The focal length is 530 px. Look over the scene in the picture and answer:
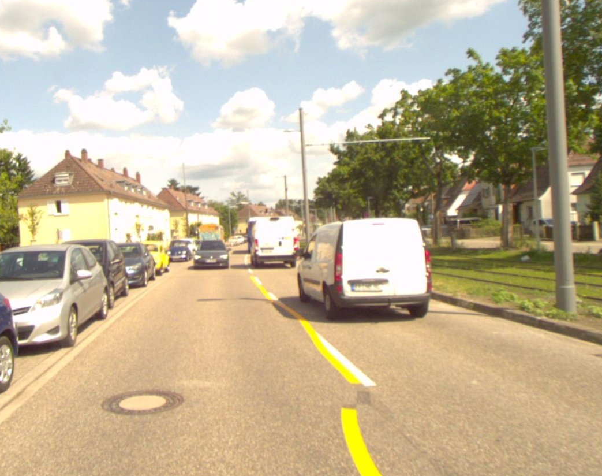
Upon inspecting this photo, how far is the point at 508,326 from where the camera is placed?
9.68m

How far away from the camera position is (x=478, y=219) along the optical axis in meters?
64.8

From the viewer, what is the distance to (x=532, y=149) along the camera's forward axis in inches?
1097

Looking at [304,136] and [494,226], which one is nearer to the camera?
[304,136]

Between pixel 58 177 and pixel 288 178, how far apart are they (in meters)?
27.6

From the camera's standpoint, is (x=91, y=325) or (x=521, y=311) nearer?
(x=91, y=325)

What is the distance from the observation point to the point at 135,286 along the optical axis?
15.7 metres

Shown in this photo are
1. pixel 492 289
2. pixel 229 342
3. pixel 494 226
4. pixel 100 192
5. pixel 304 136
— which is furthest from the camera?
pixel 494 226

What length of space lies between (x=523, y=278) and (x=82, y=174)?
41.8 metres

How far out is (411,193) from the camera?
4886 centimetres

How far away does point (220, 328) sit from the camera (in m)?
9.53

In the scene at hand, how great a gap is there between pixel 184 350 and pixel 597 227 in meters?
33.9

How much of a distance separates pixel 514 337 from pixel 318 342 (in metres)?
3.14

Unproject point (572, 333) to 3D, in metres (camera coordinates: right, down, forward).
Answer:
(3.93, 1.43, 8.84)

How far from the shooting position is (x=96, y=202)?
47334 millimetres

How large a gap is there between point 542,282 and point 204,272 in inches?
520

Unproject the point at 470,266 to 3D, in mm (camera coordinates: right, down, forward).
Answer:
(7083, 1255, 25038)

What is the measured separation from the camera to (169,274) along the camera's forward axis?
922 inches

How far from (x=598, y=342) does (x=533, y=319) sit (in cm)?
197

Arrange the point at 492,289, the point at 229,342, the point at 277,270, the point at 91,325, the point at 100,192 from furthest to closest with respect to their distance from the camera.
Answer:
1. the point at 100,192
2. the point at 277,270
3. the point at 492,289
4. the point at 91,325
5. the point at 229,342

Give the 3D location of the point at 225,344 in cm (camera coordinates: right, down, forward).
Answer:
(-127, 171, 835)

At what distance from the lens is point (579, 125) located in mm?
23630
